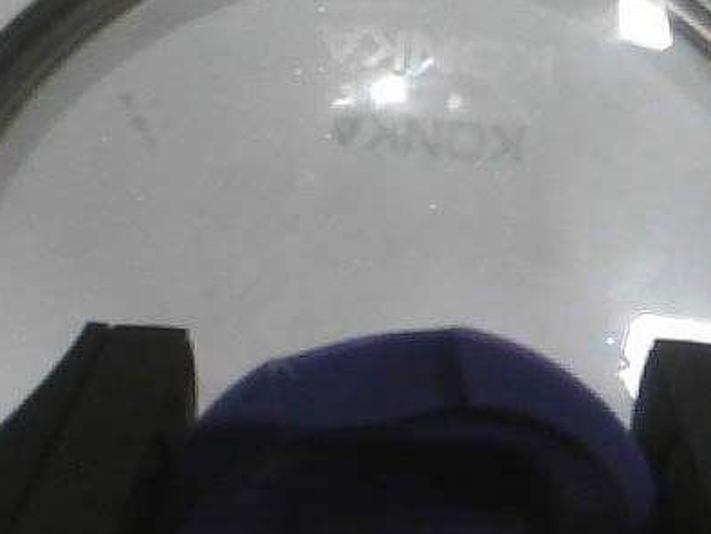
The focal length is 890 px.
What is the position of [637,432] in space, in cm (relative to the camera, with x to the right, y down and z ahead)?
(3.5, 2.0, 11.0)

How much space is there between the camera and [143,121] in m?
0.149

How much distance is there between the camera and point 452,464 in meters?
0.099

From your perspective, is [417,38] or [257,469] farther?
[417,38]

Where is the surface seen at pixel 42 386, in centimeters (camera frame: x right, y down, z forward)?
(-3.3, 1.3, 10.0)

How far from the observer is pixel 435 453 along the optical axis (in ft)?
0.325

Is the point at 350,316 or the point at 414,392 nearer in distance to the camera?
the point at 414,392

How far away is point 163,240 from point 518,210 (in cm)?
6.1

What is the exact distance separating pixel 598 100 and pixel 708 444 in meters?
0.071

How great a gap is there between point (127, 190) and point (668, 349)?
0.300ft

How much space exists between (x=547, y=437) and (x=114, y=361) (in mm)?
49

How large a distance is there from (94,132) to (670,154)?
9.7 cm

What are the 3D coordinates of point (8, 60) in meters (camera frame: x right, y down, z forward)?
(-0.055, -0.033, 0.144)

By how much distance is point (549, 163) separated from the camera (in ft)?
0.494

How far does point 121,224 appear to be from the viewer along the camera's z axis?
154 mm

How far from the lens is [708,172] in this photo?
0.150 meters

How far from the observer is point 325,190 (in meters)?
0.152

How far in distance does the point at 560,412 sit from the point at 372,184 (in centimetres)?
6.4

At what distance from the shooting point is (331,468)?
99 mm

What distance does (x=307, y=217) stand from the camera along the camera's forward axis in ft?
0.504

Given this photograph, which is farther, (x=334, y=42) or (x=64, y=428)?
(x=334, y=42)
